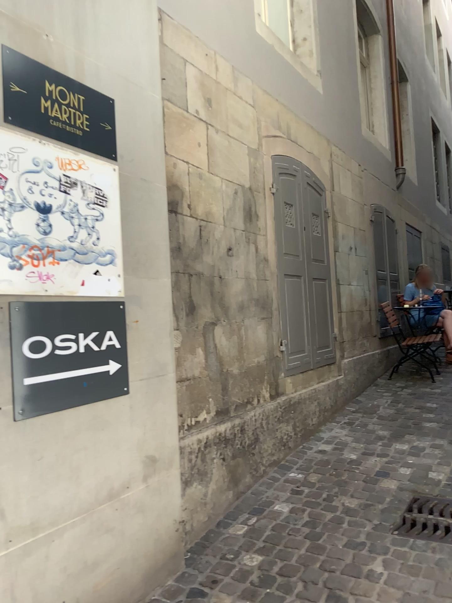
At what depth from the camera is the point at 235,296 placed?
3.21 m

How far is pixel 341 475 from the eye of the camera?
3215 millimetres

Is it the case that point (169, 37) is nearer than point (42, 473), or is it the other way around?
point (42, 473)

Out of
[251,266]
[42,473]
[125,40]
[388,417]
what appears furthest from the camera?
[388,417]

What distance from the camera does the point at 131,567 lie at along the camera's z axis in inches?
82.8

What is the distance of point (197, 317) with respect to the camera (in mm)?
2840

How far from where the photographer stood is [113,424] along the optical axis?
2.07 m

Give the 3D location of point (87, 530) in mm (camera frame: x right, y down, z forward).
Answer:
(-535, 880, 1913)

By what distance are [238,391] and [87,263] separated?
1.50m

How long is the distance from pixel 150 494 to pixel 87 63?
6.16 ft

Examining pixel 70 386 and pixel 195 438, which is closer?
pixel 70 386

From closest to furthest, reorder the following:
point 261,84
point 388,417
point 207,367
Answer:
point 207,367 < point 261,84 < point 388,417

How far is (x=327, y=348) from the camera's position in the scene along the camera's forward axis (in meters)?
4.48

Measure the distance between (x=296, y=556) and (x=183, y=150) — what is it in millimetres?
2182

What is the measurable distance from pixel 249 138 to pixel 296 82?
1.30m

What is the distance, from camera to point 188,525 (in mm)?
2561

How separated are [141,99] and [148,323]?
1061 mm

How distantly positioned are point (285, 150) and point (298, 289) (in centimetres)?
112

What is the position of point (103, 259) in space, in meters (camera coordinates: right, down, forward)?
(-0.51, -0.17, 2.08)

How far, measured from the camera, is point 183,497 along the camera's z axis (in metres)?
2.55

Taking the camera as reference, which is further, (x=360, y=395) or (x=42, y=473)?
(x=360, y=395)

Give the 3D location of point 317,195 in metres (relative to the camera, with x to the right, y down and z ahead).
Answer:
(0.82, -0.94, 4.53)

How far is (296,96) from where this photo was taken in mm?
4371
